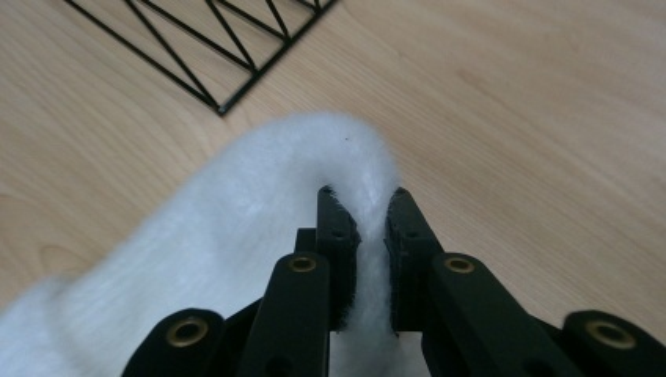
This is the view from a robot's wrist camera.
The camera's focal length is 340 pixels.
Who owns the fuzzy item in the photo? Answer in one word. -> Unknown
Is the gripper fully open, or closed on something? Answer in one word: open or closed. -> Closed
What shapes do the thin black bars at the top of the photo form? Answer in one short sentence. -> They form a zigzag pattern of triangles.
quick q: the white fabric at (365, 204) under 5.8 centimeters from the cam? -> No.
